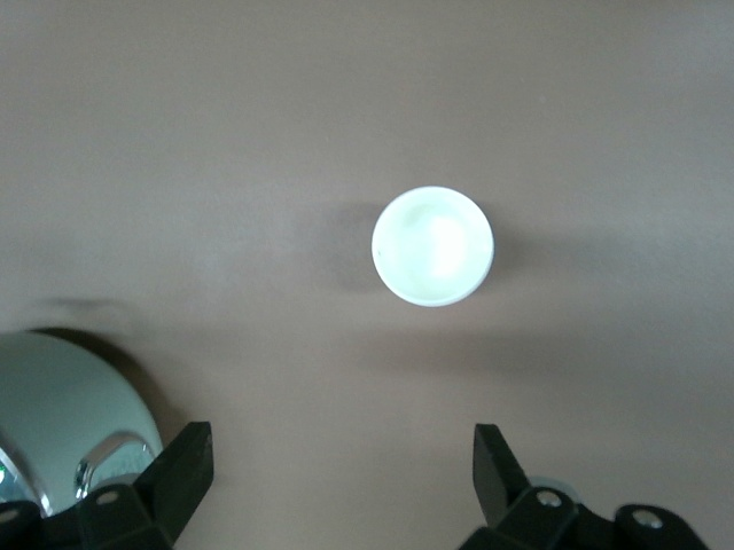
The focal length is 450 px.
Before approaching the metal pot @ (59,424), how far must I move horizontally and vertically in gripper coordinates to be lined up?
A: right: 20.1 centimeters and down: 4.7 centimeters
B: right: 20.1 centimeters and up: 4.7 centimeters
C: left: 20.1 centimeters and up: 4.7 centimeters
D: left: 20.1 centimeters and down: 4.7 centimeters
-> D: left: 20.1 centimeters and down: 4.7 centimeters
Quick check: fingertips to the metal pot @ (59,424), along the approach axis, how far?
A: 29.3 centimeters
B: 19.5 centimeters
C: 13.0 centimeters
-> C: 13.0 centimeters
